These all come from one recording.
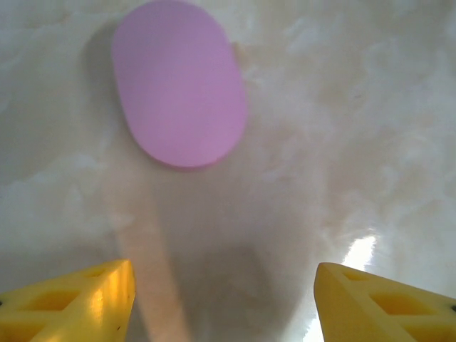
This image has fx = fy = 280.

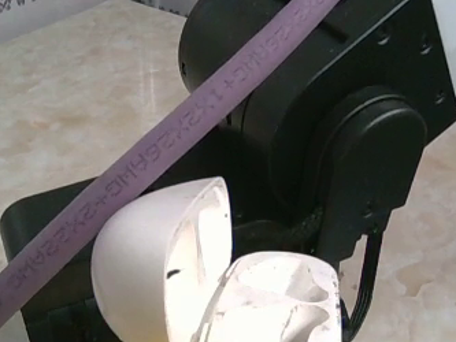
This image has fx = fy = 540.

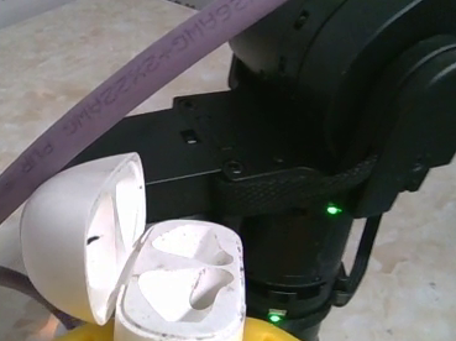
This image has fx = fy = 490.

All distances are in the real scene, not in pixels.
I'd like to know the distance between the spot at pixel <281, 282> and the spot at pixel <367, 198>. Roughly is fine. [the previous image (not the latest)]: 7 cm
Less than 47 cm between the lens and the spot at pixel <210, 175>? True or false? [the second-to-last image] true
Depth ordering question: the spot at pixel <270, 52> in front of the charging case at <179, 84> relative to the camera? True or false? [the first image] false
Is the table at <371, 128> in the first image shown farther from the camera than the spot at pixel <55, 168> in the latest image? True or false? true
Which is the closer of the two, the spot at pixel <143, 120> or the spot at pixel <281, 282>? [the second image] the spot at pixel <281, 282>
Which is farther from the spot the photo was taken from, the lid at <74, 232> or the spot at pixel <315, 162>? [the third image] the spot at pixel <315, 162>
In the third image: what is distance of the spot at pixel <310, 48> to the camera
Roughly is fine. 14 cm
